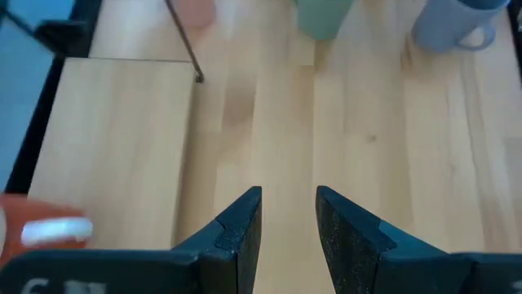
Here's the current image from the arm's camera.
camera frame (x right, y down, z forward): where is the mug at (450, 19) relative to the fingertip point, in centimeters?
(25.0, -20.0, 25.3)
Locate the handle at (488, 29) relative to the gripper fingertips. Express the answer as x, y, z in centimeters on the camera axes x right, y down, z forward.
(29.6, -18.2, 24.7)
